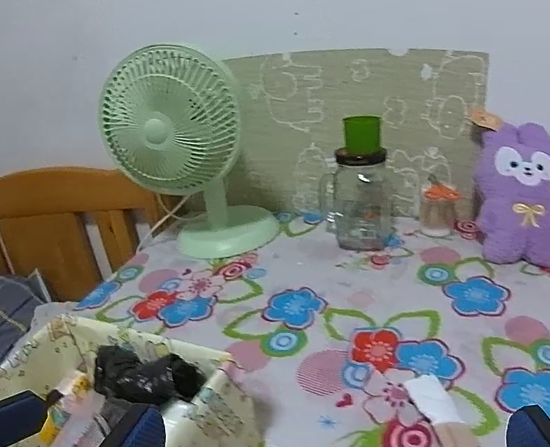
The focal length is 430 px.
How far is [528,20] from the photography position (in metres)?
0.517

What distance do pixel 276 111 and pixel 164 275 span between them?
33.2 centimetres

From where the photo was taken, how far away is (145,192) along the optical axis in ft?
2.729

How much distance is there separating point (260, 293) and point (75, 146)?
2.089 ft

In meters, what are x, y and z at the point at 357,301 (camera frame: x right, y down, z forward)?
(0.097, 0.091, 0.490)

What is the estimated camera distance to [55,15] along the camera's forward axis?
31.05 inches

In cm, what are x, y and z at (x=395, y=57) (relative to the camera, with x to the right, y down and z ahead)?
(18.0, -26.8, 62.1)

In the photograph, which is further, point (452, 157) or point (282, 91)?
point (282, 91)

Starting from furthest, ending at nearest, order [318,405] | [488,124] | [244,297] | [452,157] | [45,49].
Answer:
[45,49] → [452,157] → [488,124] → [244,297] → [318,405]

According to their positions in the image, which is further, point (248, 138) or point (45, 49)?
point (45, 49)

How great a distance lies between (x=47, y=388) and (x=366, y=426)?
291mm

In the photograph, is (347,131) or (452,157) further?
(452,157)

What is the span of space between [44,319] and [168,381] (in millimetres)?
625

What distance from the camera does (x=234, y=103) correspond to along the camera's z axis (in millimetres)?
531

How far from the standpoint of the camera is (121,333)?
0.326 m

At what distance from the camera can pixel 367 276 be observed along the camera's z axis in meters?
0.541

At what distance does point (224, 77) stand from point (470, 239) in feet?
1.397

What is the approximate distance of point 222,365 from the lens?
0.893 ft

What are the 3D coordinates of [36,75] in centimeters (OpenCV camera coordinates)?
(-57.5, -36.9, 86.5)

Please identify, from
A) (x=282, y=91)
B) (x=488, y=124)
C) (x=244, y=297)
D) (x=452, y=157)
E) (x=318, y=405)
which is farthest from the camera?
(x=282, y=91)

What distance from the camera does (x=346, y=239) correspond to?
0.614 m

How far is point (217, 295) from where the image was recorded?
545 millimetres

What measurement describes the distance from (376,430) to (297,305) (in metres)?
0.209
